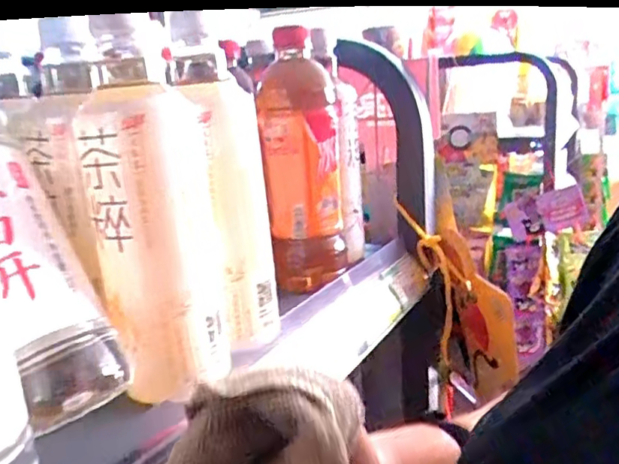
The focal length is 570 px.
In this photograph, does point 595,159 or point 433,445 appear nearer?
point 433,445

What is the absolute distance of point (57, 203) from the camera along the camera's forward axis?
0.33 metres

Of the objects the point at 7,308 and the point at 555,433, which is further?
the point at 555,433

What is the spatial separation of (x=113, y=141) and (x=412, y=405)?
457 mm

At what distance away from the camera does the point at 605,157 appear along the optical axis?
7.121 ft

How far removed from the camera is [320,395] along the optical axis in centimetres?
21.3

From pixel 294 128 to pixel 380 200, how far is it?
193 millimetres

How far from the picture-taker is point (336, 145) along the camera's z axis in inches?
18.33

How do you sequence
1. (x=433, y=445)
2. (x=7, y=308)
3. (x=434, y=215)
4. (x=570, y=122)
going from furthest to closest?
(x=570, y=122) > (x=434, y=215) > (x=433, y=445) > (x=7, y=308)

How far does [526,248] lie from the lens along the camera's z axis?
1555 millimetres

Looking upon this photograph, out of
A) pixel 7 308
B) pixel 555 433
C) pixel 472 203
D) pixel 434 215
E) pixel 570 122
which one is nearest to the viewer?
pixel 7 308

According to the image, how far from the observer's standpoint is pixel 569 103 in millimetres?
2067

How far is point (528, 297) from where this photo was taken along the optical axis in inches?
59.65

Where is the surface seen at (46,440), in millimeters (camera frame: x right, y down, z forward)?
(-124, 98, 270)

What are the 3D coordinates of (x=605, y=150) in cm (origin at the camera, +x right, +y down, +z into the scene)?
(111.9, -30.8, 216.9)

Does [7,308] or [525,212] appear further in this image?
[525,212]

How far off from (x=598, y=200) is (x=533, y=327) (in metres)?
0.97

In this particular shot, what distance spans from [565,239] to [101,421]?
1477 mm

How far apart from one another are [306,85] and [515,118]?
147.2 cm

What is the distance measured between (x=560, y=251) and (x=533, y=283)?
0.11m

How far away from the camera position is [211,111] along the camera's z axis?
1.098ft

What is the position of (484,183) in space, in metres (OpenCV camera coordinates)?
(0.484, -0.134, 1.590)

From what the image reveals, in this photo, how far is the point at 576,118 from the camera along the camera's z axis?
208.9 cm
